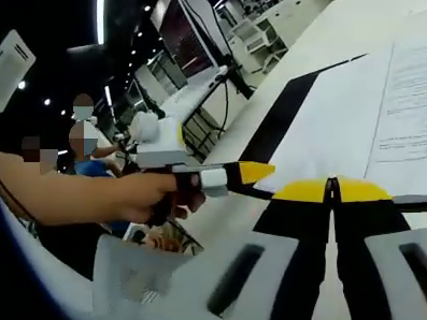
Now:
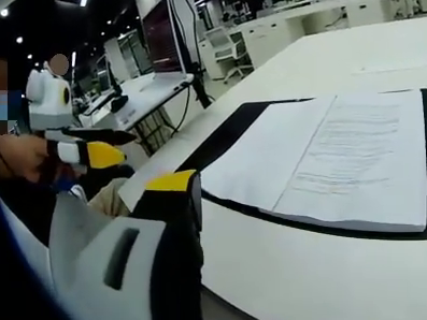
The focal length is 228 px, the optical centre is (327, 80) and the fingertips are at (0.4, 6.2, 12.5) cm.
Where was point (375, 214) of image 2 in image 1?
out of view
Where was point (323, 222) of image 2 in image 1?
out of view
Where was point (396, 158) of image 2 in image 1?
out of view
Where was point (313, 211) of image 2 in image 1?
[413, 185]
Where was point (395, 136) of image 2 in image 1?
out of view
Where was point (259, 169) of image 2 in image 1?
[329, 147]
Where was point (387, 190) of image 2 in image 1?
out of view
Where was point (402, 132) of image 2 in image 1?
out of view
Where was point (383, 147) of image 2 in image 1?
out of view
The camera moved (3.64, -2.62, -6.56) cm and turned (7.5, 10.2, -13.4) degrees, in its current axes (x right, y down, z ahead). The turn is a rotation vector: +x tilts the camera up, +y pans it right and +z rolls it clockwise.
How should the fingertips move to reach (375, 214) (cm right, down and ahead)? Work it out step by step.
Match in image 1: out of view, so can't triangulate
Depth by eye ≈ 21.5 cm
Right of the camera ≈ 5.3 cm
Down from the camera ≈ 14.6 cm
From the fingertips = (right, down, depth) - fingertips = (5.3, 14.6, 21.5) - (0.4, 6.2, 12.5) = (4.9, 8.4, 9.0) cm
Between the fingers? no
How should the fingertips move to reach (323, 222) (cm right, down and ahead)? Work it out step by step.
Match in image 1: out of view, so can't triangulate
Depth by eye ≈ 22.5 cm
Right of the camera ≈ -0.5 cm
Down from the camera ≈ 16.3 cm
From the fingertips = (right, down, depth) - fingertips = (-0.5, 16.3, 22.5) - (0.4, 6.2, 12.5) = (-0.9, 10.1, 10.0) cm
Between the fingers? no
